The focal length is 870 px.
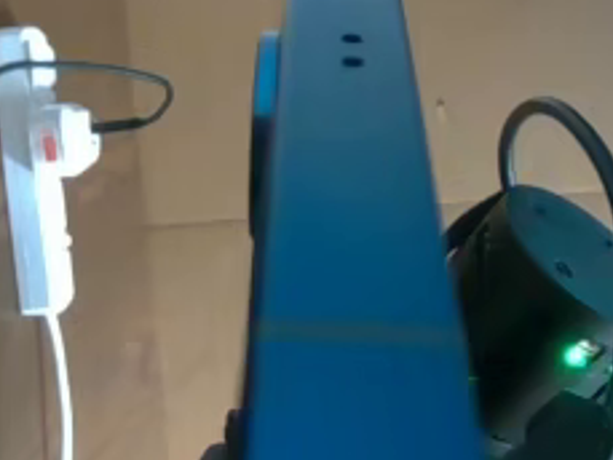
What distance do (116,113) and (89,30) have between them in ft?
0.360

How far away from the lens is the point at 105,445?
80.8 cm

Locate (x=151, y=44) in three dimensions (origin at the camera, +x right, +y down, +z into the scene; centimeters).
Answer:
(-18.5, -22.3, 102.6)

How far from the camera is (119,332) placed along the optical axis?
892 millimetres

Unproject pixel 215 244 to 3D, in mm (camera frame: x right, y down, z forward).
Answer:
(-111, 17, 1059)

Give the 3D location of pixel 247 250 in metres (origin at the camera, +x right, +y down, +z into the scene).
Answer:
(-0.072, 0.023, 1.061)

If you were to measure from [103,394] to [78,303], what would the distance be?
0.347 feet

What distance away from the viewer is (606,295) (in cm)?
24.1

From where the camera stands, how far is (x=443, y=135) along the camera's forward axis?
1006 millimetres

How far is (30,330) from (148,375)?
0.371 metres

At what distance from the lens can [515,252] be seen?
238 millimetres

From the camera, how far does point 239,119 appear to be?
3.381 ft

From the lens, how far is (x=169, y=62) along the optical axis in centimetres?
102.8

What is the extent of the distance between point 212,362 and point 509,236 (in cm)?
87.9

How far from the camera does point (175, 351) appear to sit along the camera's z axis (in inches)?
42.72

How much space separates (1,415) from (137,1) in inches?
23.27

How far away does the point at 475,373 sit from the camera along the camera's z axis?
245 millimetres

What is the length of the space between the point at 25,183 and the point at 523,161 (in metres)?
0.595
